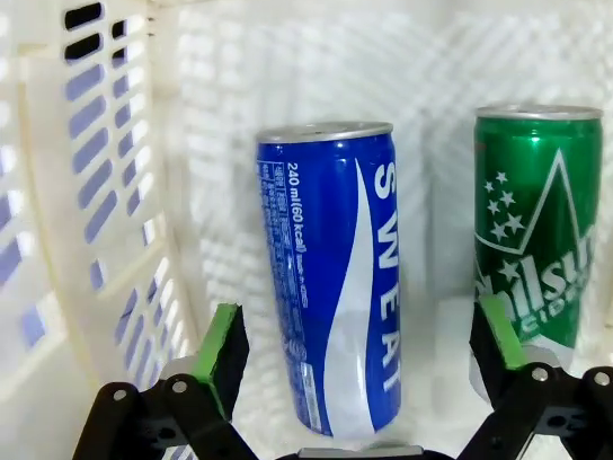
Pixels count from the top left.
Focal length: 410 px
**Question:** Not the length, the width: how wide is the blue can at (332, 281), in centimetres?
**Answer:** ~4.7 cm.

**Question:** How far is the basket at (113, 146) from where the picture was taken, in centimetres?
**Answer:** ~13.0 cm.

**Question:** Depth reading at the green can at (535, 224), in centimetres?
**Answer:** ~13.7 cm.

